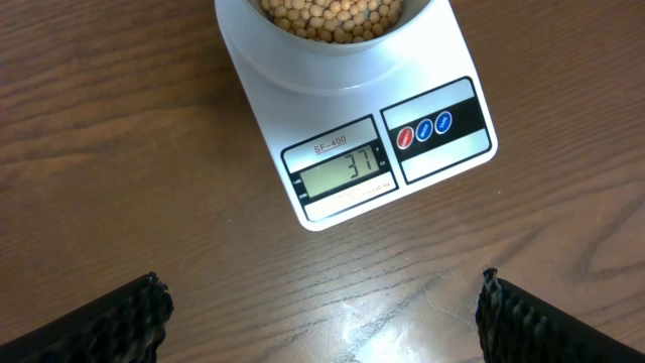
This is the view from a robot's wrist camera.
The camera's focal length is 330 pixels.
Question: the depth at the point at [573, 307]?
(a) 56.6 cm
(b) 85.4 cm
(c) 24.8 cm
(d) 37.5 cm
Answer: c

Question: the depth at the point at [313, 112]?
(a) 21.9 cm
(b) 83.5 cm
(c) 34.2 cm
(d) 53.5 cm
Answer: a

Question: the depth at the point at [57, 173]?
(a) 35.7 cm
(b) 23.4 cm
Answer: b

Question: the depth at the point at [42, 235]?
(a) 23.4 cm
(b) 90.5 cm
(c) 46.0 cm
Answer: a

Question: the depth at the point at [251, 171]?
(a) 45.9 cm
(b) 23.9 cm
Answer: b

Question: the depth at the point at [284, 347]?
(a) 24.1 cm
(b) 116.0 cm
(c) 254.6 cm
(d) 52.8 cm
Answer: a

